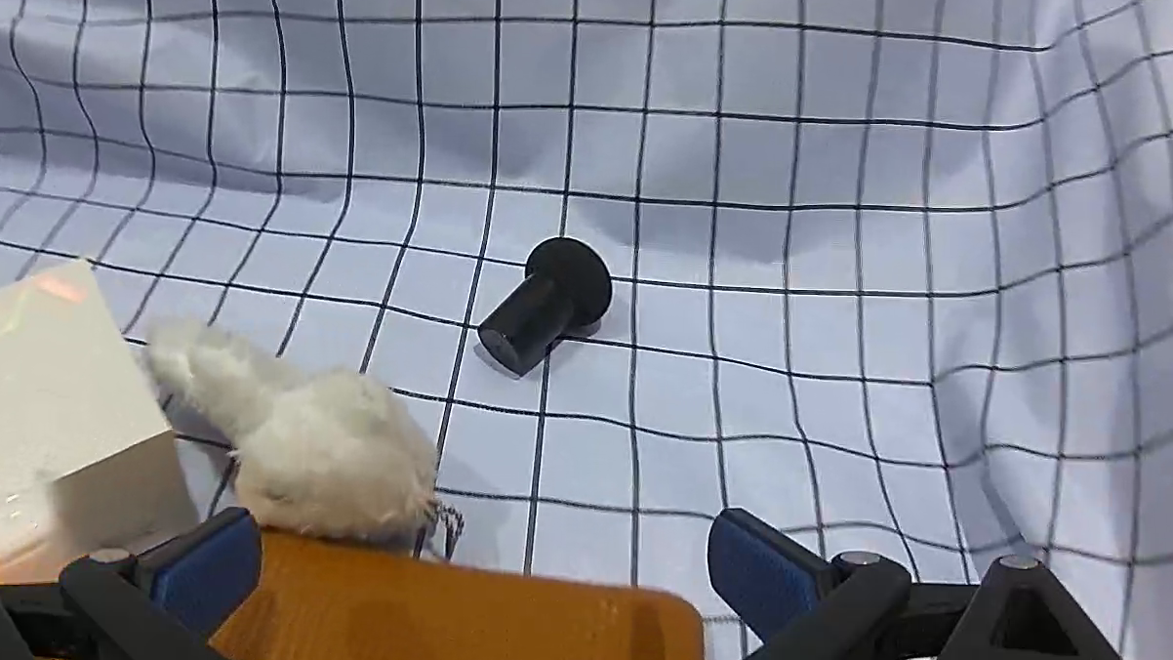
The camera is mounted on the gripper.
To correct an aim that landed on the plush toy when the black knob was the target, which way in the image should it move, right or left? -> right
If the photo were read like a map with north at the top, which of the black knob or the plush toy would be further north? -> the black knob
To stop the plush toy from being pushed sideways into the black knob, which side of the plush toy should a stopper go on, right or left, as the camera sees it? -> right
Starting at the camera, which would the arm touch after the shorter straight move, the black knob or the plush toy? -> the plush toy
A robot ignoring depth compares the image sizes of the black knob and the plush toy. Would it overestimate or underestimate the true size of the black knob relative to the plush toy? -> underestimate
